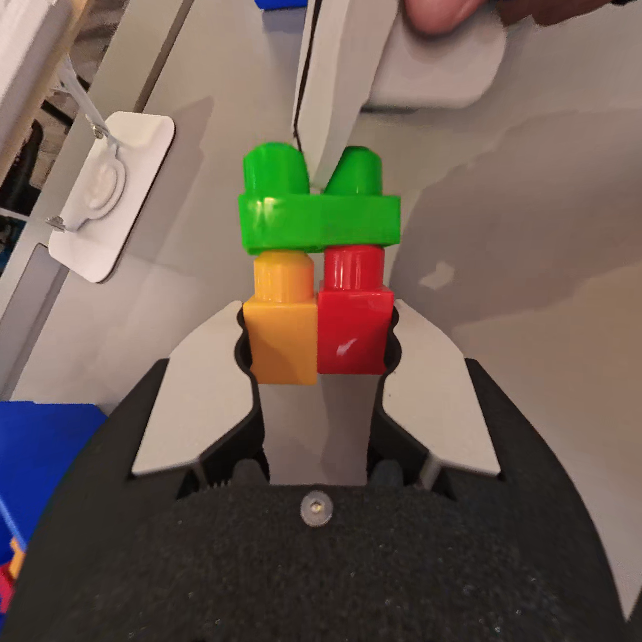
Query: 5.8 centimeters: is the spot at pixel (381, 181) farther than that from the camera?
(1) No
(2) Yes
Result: (2) Yes
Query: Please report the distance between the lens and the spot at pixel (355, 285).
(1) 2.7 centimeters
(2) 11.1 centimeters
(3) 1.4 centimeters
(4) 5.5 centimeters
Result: (2) 11.1 centimeters
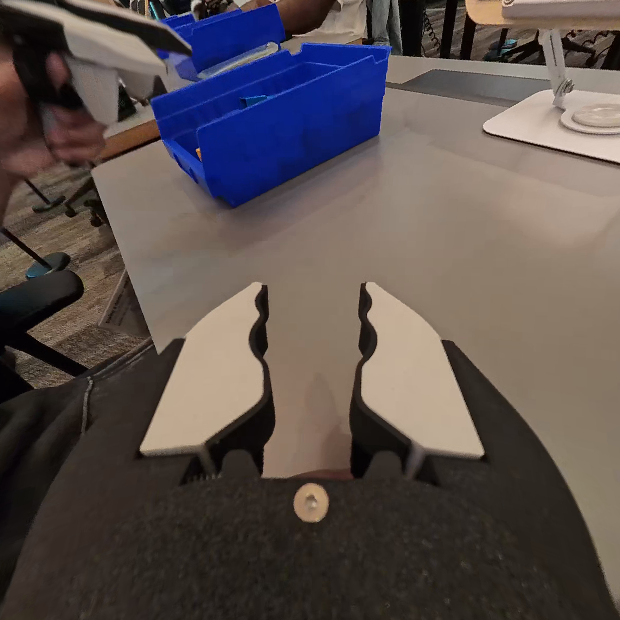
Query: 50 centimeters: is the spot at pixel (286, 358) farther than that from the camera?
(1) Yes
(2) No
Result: (2) No
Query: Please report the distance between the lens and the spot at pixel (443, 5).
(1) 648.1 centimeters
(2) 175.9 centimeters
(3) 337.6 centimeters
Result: (3) 337.6 centimeters
